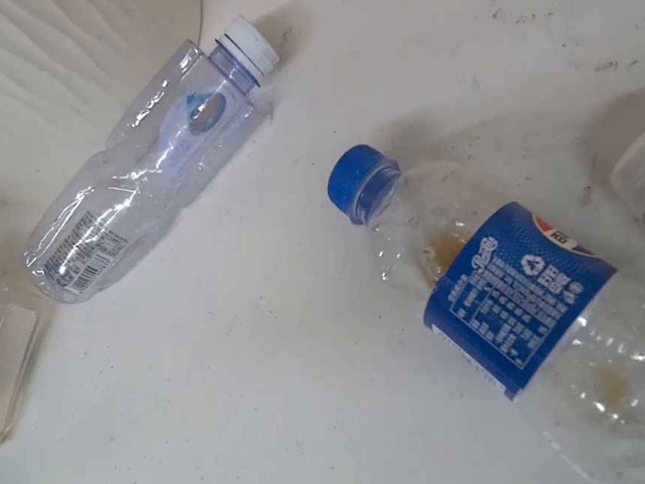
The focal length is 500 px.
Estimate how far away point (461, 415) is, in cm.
22.1
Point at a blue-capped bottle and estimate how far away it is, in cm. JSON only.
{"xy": [609, 360], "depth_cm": 15.3}
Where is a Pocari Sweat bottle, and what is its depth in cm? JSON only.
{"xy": [192, 118], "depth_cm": 26.7}
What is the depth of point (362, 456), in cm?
23.3
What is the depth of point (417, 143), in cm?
25.8
